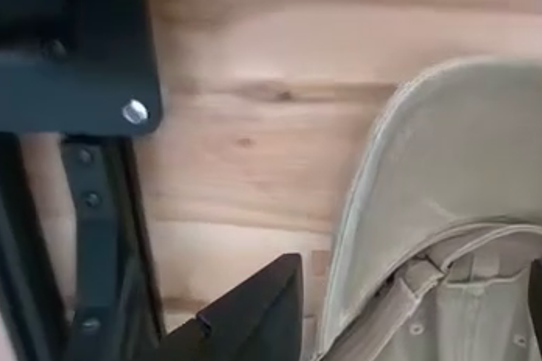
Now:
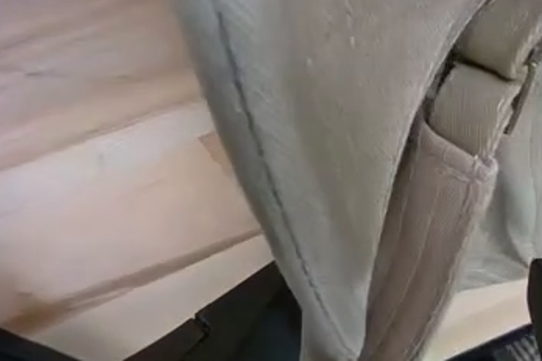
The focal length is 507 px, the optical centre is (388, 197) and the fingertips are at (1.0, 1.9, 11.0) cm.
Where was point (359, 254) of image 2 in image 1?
[350, 297]
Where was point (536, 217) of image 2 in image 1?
out of view
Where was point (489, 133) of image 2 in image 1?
[422, 284]
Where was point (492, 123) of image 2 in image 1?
[425, 282]
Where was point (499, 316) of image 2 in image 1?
out of view
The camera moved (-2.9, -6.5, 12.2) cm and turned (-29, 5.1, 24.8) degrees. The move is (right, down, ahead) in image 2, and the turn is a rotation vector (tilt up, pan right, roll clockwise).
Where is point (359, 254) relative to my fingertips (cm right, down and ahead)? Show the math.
Same point in image 1: (350, 297)
Lens distortion: small
With the camera's turn undone = (350, 297) rotated by (29, -5.1, -24.8) degrees = (293, 59)
Shift in y = 59 - 254 = -195 px
Pixels from centre = 59 - 197 = -138 px
Depth = (focal length * move down - pixels from centre * move ahead) / shift = (507 * (-6.5) - (-138) * 12.2) / (-195) = (-3295.5 - (-1683.6)) / (-195) = -1611.9 / (-195) = 8.3 cm
Right of the camera = (x - centre x) * depth / focal length = (359 - 388) * 8.3 / 507 = -0.5 cm
Down from the camera = (y - centre y) * depth / focal length = (254 - 197) * 8.3 / 507 = 0.9 cm
From the fingertips = (right, down, depth) - fingertips = (-0.5, 0.9, 8.3) - (1.0, 1.9, 11.0) = (-1.5, -1.0, -2.7) cm
If I closed now, would that point be between the fingertips? no
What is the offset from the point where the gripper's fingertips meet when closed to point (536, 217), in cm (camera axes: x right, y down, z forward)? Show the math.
Same point in image 1: out of view, so can't triangulate
Depth by eye ≈ 17.2 cm
Right of the camera = (x - centre x) * depth / focal length = (536 - 388) * 17.2 / 507 = 5.0 cm
Down from the camera = (y - centre y) * depth / focal length = (217 - 197) * 17.2 / 507 = 0.7 cm
From the fingertips = (right, down, depth) - fingertips = (5.0, 0.7, 17.2) - (1.0, 1.9, 11.0) = (4.0, -1.2, 6.2) cm
If I closed now, would that point be between the fingertips? no
